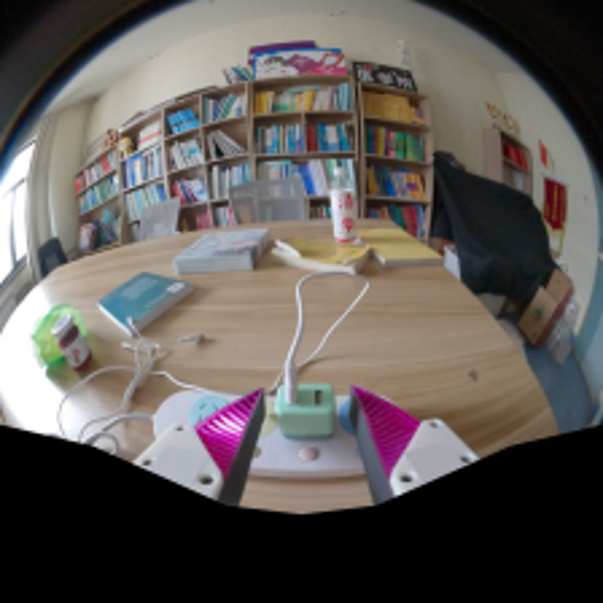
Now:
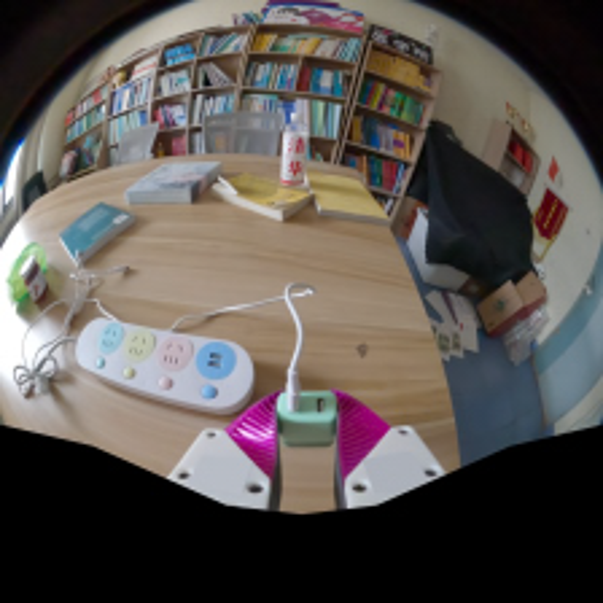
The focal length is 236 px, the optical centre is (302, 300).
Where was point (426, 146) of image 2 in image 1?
[437, 181]
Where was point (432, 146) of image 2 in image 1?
[442, 179]
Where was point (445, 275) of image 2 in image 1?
[484, 304]
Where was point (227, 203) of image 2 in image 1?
[291, 266]
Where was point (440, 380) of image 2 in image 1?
[533, 381]
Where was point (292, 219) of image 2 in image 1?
[361, 274]
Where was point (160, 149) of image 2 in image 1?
[184, 225]
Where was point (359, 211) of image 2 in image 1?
[416, 255]
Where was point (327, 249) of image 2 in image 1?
[406, 295]
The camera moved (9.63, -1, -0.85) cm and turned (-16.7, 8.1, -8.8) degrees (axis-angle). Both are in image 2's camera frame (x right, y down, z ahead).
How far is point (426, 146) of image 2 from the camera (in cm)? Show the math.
Match in image 1: (437, 181)
Lens distortion: too large to triangulate
Estimated depth: about 133.2 cm
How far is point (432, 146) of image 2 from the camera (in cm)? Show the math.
Match in image 1: (442, 179)
Lens distortion: too large to triangulate
Estimated depth: about 129.3 cm
